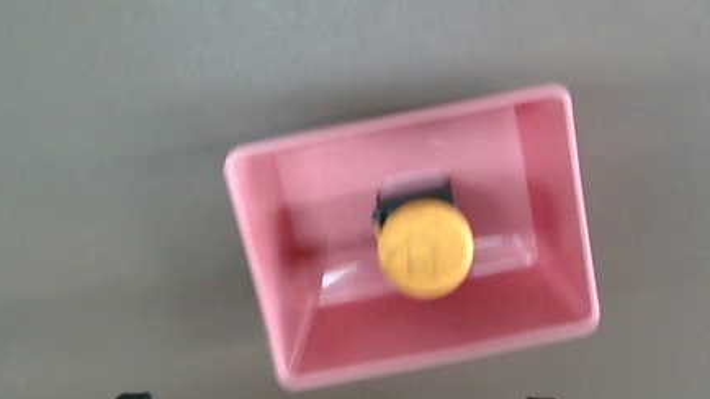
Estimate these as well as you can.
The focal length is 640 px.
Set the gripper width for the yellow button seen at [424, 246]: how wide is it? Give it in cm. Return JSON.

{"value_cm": 3.9}

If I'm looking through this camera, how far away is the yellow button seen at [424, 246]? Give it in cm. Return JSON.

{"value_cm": 25.8}

